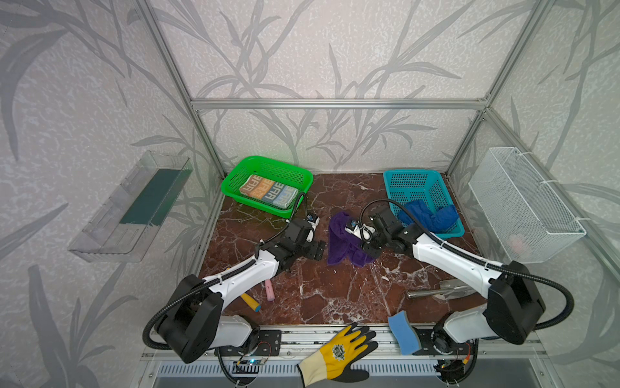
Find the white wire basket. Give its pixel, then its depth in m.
(532, 215), 0.634 m
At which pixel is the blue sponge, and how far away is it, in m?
(406, 337), 0.727 m
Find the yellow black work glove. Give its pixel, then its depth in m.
(335, 361), 0.699 m
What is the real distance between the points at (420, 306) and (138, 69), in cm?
119.3
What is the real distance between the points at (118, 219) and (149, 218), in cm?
13.1
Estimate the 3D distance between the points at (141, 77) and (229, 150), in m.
0.464
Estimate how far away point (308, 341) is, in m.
0.768
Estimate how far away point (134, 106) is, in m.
0.715
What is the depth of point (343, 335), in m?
0.758
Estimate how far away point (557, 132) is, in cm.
70.6
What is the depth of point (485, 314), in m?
0.468
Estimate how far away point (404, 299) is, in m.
0.840
